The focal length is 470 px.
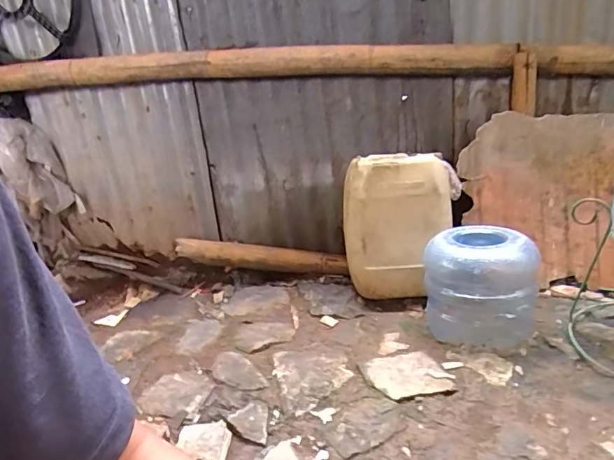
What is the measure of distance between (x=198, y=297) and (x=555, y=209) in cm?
106.5

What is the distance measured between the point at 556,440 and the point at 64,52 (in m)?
1.49

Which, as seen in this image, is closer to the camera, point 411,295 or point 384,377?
point 384,377

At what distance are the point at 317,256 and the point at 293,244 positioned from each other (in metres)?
0.09

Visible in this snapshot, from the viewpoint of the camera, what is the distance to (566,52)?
1.20 meters

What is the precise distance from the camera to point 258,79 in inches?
51.02

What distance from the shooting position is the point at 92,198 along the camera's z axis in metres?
1.53

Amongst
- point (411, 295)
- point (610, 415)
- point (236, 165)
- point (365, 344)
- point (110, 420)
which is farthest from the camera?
point (236, 165)

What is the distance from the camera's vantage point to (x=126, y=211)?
1541 mm

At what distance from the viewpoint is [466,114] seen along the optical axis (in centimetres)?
140.7

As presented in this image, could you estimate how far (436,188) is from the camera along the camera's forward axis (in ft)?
3.91

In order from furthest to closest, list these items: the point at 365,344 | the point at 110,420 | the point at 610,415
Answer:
the point at 365,344 → the point at 610,415 → the point at 110,420

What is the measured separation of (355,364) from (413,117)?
2.349 ft

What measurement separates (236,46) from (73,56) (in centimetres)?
44.6

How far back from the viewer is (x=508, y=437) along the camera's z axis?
865 millimetres

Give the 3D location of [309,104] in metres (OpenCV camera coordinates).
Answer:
(0.007, -0.360, 1.335)

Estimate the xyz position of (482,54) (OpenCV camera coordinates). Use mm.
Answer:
(456, -455, 1209)

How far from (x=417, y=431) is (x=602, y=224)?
0.82 m

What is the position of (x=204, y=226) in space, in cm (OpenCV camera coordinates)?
(-33.3, -1.2, 151.3)

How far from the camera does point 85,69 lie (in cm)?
127.0

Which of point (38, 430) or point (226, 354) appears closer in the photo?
point (38, 430)

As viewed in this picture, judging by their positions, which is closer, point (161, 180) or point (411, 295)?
point (411, 295)

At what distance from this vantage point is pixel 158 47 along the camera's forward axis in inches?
50.73
